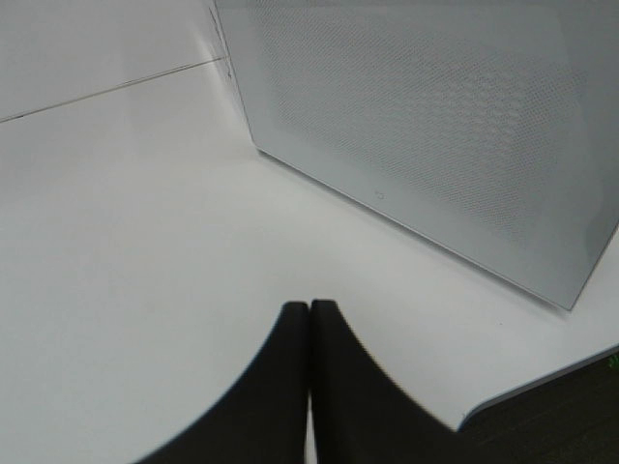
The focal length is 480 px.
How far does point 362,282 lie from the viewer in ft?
1.35

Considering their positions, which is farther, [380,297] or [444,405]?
[380,297]

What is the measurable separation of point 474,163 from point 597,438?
0.74 meters

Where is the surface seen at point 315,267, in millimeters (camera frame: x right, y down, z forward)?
(7, 51, 429)

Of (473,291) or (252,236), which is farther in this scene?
(252,236)

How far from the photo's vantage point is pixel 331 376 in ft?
0.27

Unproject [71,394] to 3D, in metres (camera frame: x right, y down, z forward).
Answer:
(-0.187, 0.146, 0.381)

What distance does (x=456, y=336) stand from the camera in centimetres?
36.9

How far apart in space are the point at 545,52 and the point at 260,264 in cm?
28.9

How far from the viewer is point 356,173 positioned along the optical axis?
1.390 feet

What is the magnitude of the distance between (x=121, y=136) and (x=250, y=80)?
231 mm

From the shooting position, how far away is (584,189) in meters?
0.27

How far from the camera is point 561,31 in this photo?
22.1 centimetres

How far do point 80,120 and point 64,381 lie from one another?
367 mm

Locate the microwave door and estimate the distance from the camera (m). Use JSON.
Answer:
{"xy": [426, 127], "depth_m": 0.324}

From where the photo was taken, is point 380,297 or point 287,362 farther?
point 380,297

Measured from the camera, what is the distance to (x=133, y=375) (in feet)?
1.26

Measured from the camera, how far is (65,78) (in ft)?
2.25
